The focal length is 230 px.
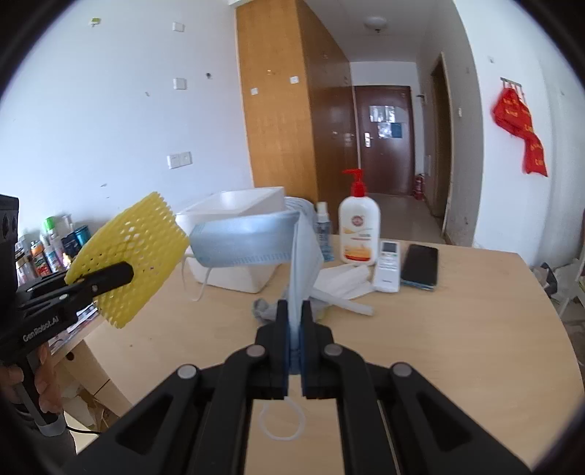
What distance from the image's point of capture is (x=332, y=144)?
2078 mm

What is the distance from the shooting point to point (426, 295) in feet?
1.134

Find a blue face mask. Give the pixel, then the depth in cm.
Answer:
(255, 239), 14.3 cm

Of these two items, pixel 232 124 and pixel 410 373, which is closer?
pixel 410 373

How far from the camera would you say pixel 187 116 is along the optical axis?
1.149m

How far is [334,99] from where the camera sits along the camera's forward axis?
6.866ft

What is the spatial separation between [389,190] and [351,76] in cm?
226.5

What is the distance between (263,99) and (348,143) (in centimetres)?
169.1

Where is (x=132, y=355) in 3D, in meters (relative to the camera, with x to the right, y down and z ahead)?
(-0.271, 0.180, 0.276)

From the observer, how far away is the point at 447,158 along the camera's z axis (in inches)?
85.80

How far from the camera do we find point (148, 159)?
3.213ft

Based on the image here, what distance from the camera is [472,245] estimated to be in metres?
1.290

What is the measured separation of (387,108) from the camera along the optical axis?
3.097 metres

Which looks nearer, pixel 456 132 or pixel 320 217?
pixel 320 217

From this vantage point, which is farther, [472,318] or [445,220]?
[445,220]

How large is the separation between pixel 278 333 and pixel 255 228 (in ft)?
0.238

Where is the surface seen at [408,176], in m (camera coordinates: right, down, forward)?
(2.086, -1.304, 3.513)

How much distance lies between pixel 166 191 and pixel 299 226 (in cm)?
130.0
